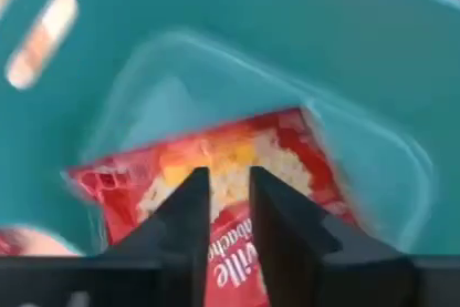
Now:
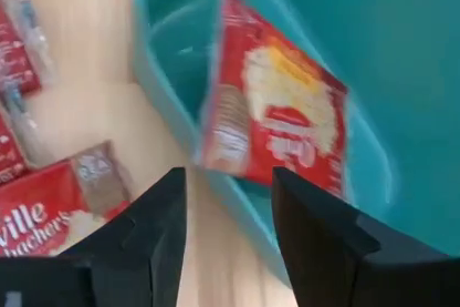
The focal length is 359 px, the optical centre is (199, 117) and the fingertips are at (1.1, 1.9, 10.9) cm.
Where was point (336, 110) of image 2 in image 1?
[296, 148]
